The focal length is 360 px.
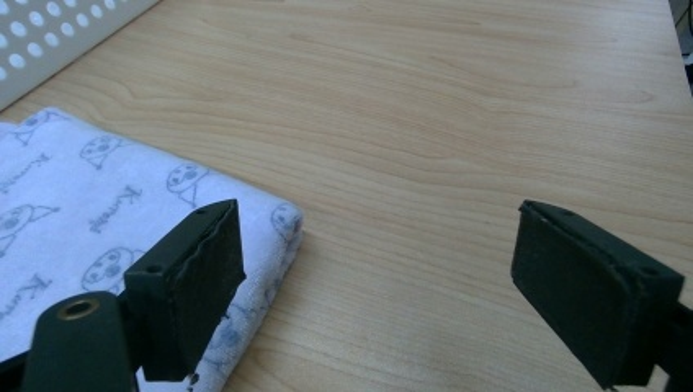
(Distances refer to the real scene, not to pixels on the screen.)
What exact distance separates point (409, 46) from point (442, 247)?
17.1cm

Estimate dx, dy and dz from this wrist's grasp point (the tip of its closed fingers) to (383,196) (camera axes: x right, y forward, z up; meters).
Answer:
(0.010, 0.072, 0.006)

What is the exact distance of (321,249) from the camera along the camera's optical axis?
16.8cm

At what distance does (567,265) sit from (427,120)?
6.05 inches

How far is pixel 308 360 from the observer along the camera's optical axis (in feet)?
0.45

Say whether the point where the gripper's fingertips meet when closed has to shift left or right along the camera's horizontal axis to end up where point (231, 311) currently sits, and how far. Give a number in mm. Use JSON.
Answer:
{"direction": "left", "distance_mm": 50}

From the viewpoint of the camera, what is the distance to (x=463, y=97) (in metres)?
0.23

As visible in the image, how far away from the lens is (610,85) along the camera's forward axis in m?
0.23

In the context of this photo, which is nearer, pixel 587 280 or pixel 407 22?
pixel 587 280

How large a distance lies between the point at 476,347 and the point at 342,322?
0.05 meters

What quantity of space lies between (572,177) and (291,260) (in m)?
0.15

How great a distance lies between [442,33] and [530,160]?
0.14m

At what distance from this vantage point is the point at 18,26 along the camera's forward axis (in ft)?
0.81

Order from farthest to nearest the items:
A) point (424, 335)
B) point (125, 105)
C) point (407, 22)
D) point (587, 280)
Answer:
point (407, 22) > point (125, 105) > point (424, 335) > point (587, 280)

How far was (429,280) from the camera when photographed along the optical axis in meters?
0.15

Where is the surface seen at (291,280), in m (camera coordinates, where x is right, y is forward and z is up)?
(-0.024, 0.159, -0.038)

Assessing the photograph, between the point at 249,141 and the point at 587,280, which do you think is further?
the point at 249,141

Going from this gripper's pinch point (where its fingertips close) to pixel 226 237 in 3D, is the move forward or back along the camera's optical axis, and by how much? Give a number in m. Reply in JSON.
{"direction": "back", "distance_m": 0.024}

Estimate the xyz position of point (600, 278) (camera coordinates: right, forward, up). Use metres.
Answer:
(0.048, 0.067, -0.016)

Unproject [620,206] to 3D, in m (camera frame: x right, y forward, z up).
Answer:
(0.133, 0.171, -0.005)

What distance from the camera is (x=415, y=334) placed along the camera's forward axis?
0.14m

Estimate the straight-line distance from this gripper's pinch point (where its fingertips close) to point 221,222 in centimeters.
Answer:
4.7

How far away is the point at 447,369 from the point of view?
13.2cm

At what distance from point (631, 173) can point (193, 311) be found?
213 millimetres

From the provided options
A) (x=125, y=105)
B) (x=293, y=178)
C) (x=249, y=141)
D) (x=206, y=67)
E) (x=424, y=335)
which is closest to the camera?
(x=424, y=335)

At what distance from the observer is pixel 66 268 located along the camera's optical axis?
0.468ft
